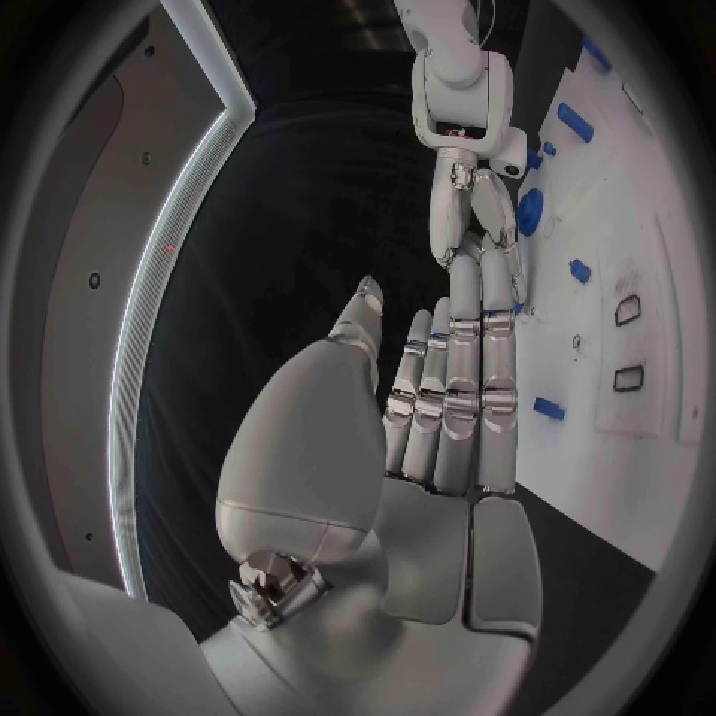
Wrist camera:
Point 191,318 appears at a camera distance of 0.750 metres.
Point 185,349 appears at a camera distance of 0.733 metres.
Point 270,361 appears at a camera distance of 0.651 metres.
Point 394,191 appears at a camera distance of 0.662 metres.
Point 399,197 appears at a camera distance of 0.657 metres.
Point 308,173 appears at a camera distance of 0.738 metres.
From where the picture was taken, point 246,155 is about 0.857 metres away.
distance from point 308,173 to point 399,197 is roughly 0.422 metres
